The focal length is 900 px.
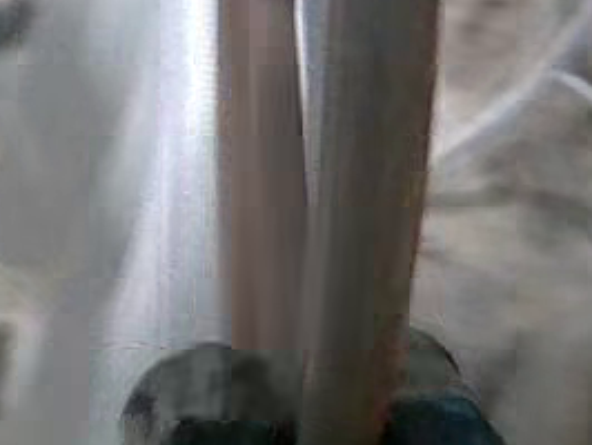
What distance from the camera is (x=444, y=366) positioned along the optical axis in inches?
3.28

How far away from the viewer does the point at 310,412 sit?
0.07m

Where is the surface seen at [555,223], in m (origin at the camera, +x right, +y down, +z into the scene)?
(0.288, 0.003, 1.045)

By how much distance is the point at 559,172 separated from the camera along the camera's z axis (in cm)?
108.7

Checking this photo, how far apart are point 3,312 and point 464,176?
528 millimetres

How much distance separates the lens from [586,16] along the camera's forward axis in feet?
3.09

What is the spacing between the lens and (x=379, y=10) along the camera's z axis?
0.06 m

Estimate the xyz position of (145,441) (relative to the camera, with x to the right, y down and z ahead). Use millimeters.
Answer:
(-13, 19, 75)

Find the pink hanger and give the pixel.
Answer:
(366, 181)

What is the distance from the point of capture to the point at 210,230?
0.11 m

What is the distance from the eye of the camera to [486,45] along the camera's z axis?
1.16 metres

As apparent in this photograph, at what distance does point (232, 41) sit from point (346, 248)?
6.4 cm

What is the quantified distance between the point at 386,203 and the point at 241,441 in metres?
0.02

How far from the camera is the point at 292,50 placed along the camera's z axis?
12.1 centimetres
